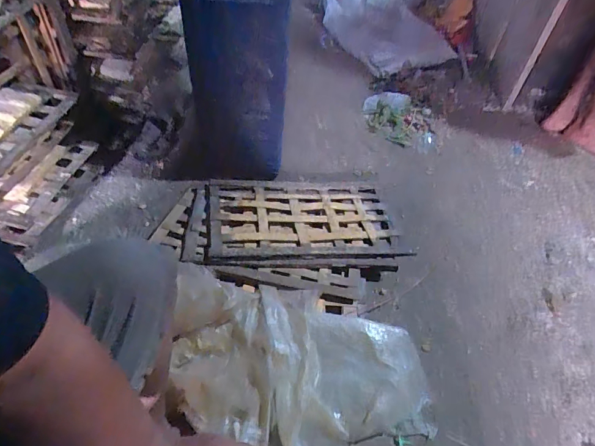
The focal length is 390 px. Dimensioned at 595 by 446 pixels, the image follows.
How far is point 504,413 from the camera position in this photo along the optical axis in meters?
0.801

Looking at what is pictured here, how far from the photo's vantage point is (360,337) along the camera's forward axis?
2.705 ft

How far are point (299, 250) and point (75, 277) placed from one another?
578 millimetres

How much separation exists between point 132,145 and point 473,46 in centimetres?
149.8

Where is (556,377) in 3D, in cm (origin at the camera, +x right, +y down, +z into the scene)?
(57.9, 34.6, 85.9)

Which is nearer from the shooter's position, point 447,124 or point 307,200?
point 307,200

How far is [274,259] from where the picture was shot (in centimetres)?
92.8

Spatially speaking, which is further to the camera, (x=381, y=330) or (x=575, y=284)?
(x=575, y=284)

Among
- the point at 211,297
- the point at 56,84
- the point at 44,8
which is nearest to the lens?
the point at 211,297

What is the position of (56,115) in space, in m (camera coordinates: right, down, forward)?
(-0.575, -0.256, 0.922)

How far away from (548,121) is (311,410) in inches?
59.68

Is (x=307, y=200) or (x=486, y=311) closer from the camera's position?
(x=486, y=311)

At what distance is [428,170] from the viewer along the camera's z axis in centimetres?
128.7

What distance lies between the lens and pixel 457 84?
5.914 feet

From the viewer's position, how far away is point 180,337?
2.479 ft

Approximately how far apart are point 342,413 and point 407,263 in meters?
0.409

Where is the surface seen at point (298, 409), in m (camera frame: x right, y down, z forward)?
(0.001, 0.356, 0.733)

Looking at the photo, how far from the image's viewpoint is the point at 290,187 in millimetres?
1164

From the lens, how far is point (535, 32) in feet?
5.032

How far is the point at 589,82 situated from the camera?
4.970 ft

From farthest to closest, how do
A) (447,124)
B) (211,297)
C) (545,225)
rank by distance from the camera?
(447,124) → (545,225) → (211,297)

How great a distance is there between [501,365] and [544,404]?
0.345 ft

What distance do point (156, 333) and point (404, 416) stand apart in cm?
55.6
